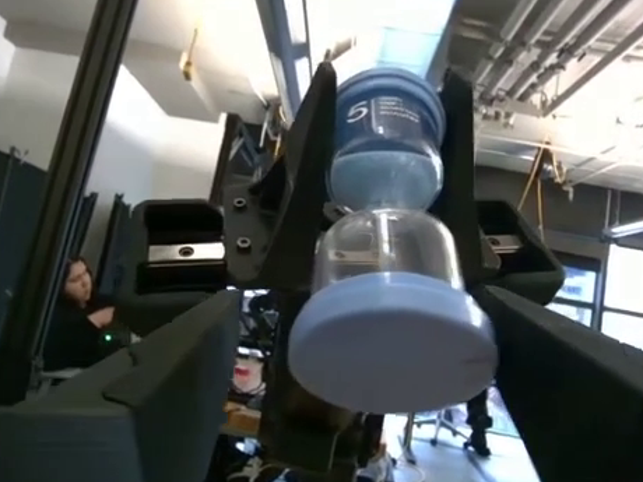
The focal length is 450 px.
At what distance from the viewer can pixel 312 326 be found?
89 mm

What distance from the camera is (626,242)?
4.242 m

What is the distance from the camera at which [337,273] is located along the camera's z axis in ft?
0.328

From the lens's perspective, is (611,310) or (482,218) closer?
(482,218)

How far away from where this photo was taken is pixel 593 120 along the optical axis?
3282 millimetres

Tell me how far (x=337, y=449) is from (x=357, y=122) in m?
0.205

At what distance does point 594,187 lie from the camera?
4.232 meters

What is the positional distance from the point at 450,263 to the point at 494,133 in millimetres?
3816

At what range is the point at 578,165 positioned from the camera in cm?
390.0

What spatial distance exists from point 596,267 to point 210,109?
3862 mm

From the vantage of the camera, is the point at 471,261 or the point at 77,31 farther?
the point at 77,31

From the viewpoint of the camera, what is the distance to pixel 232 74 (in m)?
3.533

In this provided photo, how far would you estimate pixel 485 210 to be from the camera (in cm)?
23.3

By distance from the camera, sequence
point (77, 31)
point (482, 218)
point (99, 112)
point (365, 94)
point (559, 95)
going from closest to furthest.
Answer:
1. point (365, 94)
2. point (482, 218)
3. point (99, 112)
4. point (559, 95)
5. point (77, 31)

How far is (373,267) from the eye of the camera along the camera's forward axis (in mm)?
96

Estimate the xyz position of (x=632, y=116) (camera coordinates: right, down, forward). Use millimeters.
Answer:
(2240, -896, 3184)

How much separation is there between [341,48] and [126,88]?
80.65 inches

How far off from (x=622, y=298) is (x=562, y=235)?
2.628 feet

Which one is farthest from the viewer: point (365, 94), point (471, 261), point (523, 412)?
point (471, 261)

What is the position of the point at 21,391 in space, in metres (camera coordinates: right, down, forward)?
(-0.328, 0.165, 0.496)

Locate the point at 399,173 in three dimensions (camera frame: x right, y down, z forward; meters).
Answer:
(0.023, -0.020, 0.131)

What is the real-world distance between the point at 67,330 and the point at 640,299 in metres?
4.621

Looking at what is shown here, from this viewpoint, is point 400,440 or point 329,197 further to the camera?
point 400,440
